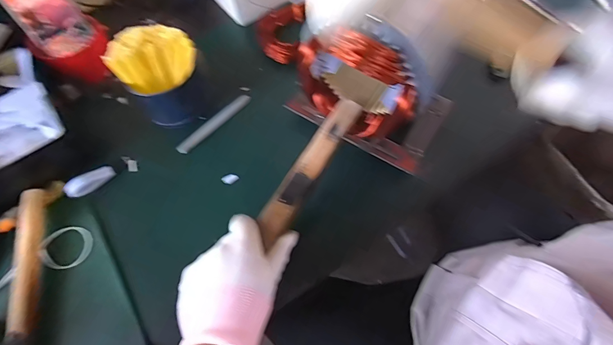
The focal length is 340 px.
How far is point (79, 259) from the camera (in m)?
0.425
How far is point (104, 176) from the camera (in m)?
0.467
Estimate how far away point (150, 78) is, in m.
0.443
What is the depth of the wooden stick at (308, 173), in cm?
38.3
